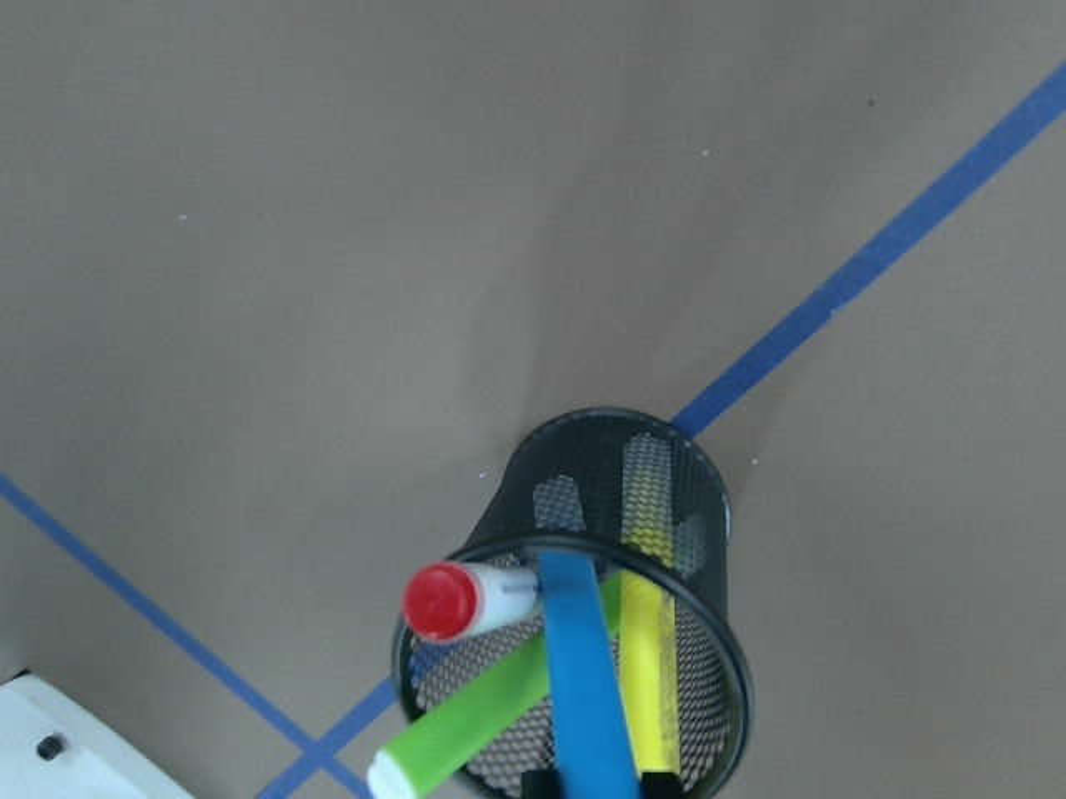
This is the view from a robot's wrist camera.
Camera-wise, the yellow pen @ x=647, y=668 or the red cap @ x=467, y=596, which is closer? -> red cap
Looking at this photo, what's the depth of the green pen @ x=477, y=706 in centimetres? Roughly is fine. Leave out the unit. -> 17
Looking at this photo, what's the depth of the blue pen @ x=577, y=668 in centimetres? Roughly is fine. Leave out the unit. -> 16
